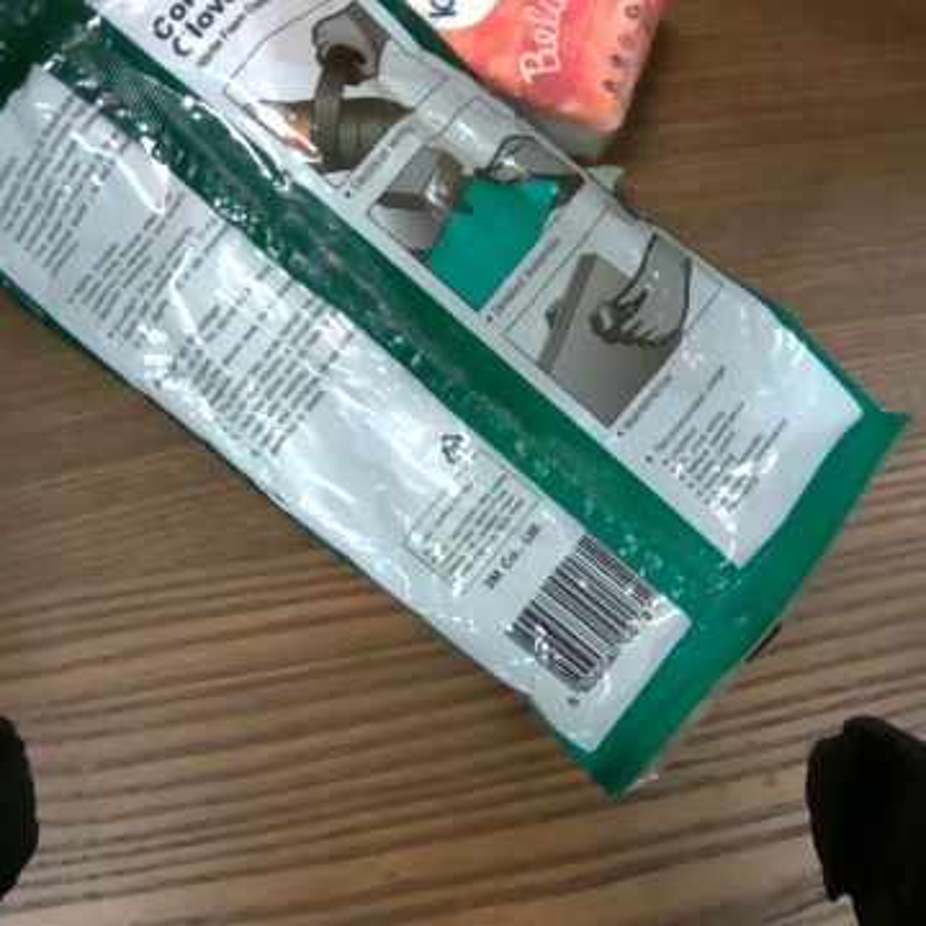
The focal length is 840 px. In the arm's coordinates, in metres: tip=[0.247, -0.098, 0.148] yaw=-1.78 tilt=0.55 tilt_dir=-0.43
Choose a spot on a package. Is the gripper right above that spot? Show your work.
Package: pixel (562, 433)
Spot straight below the gripper: (361, 615)
Gap right in the image: about 0.050 m
Gap up in the image: about 0.053 m
Image right, in the arm's axes = (cos(yaw), sin(yaw)) = (cos(-1.78), sin(-1.78)) = (-0.208, -0.978)
Image up, in the arm's axes = (-sin(yaw), cos(yaw)) = (0.978, -0.208)
Move = gap right * image right + gap up * image up = 0.050 * (-0.208, -0.978) + 0.053 * (0.978, -0.208) = (0.041, -0.060) m
Target = tip + move = (0.247, -0.098) + (0.041, -0.060) = (0.288, -0.158) m
Length of the move = sqrt(0.041^2 + (-0.060)^2) = 0.073 m
Lined up (within 0.02 m)? 0.073 >= 0.02, so no
